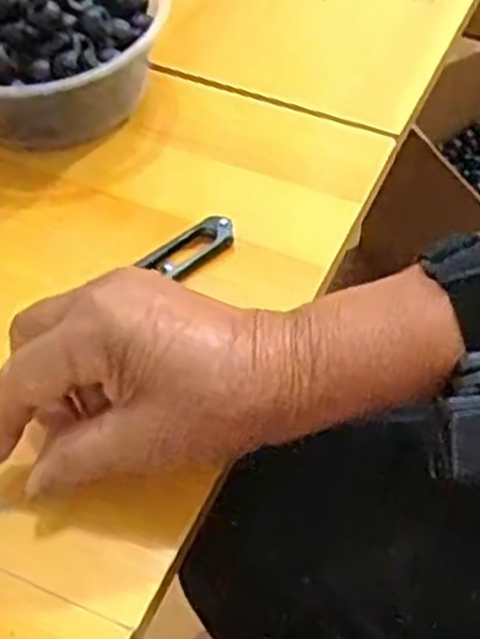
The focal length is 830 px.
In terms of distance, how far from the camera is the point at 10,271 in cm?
41.6

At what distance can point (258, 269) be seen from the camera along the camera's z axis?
41.4 centimetres

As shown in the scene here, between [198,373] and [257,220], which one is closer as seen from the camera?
[198,373]

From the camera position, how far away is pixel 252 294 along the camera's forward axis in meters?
0.406

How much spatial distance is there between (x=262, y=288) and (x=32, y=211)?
130 millimetres

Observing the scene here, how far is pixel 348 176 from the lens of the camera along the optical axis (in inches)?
17.73

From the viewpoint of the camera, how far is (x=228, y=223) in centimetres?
42.2

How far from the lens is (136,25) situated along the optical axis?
456mm

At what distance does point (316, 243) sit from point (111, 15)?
0.535ft

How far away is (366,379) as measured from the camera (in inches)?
11.85

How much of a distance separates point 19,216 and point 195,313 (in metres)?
0.169

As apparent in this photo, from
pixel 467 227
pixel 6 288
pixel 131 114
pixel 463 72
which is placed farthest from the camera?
pixel 463 72

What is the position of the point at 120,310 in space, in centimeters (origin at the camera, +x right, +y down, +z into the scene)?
(-4.2, -0.3, 29.8)

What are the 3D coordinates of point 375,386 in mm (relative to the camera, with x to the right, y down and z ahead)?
(49, 25, 301)

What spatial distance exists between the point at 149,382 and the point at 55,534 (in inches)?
3.30

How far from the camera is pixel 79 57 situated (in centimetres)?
42.2

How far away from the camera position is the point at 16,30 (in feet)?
1.402

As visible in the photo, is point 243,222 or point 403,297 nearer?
point 403,297

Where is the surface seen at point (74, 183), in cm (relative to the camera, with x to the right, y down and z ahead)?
(-8.8, -7.2, 45.1)

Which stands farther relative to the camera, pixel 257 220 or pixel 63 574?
pixel 257 220

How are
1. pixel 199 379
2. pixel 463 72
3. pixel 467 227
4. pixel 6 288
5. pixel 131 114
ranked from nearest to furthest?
pixel 199 379
pixel 6 288
pixel 131 114
pixel 467 227
pixel 463 72

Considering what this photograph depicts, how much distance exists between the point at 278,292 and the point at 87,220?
10.9cm
